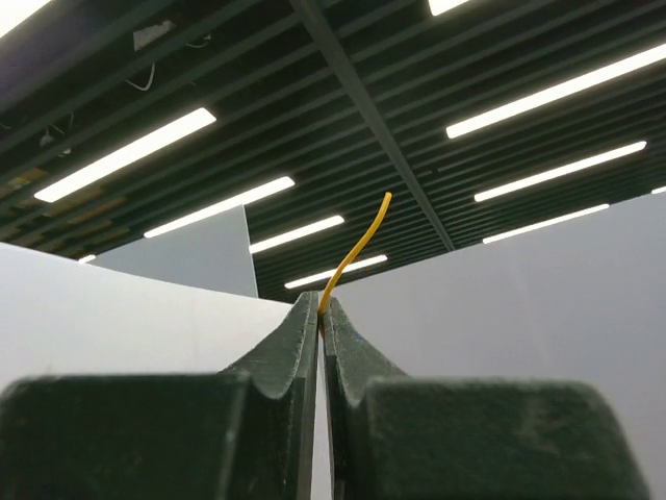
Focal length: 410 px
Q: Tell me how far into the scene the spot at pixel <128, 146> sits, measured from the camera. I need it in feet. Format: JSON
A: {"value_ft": 8.3}
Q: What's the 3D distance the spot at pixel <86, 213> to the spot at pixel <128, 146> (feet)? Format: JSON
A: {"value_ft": 2.9}
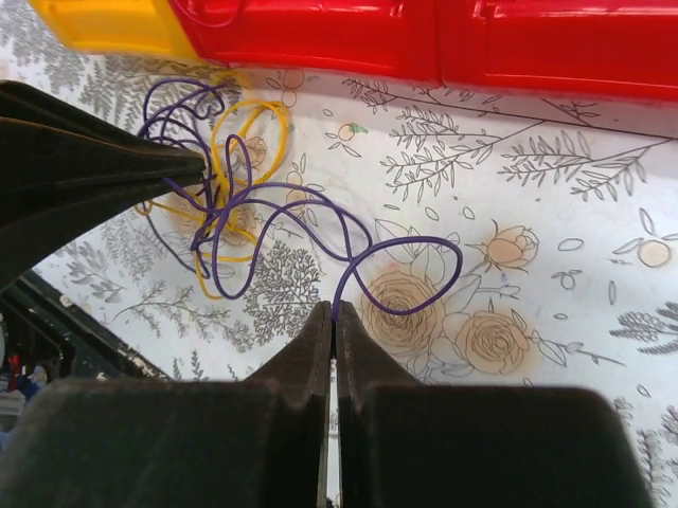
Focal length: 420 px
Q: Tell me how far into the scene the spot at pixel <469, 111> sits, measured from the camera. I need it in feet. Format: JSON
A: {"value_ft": 0.6}
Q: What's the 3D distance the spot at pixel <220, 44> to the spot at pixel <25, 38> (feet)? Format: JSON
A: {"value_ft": 0.9}
